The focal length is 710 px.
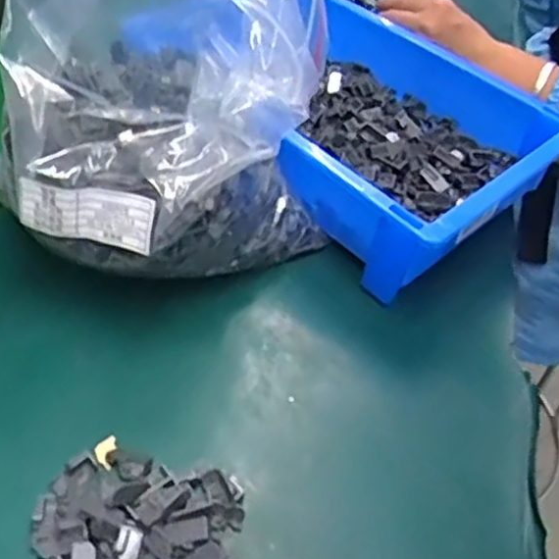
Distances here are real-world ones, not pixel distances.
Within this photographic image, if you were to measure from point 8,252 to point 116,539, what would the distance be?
181 millimetres

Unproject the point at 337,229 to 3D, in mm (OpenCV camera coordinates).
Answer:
(39, -34, 481)

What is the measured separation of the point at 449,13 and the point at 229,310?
0.386 metres

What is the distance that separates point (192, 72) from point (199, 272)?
0.125 m

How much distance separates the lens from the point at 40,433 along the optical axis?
14.89 inches

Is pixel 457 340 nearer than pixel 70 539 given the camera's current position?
No

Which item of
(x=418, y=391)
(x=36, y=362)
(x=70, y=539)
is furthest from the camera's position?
(x=418, y=391)

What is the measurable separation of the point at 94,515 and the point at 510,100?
43.4 centimetres

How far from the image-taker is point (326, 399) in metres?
0.413

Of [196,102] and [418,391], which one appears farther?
[418,391]

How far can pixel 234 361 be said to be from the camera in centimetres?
42.0

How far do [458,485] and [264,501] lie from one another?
4.04 inches

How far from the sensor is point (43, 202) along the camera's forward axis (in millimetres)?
361

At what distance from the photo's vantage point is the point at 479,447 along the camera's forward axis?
0.406 meters

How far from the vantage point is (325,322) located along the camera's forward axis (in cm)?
45.0

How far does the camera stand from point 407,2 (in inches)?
26.32

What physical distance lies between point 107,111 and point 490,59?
47.4 cm

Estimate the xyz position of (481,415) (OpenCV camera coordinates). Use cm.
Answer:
(11.4, 7.6, 42.3)

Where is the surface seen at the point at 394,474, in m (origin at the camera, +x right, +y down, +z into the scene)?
(0.059, 0.100, 0.390)

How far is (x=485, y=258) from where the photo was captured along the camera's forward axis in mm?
528

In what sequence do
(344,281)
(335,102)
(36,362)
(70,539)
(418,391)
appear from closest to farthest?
(70,539)
(36,362)
(418,391)
(344,281)
(335,102)

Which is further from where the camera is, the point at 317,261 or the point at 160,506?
the point at 317,261

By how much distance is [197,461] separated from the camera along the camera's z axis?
1.230ft
